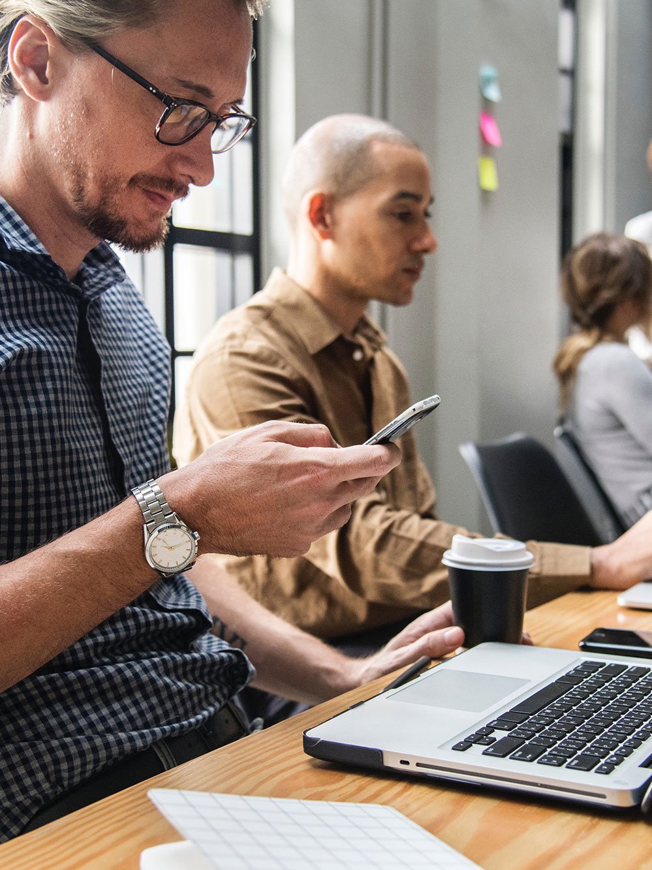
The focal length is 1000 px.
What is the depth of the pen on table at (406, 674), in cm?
97.0
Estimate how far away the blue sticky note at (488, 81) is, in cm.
337.3
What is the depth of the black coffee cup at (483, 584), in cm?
104.4
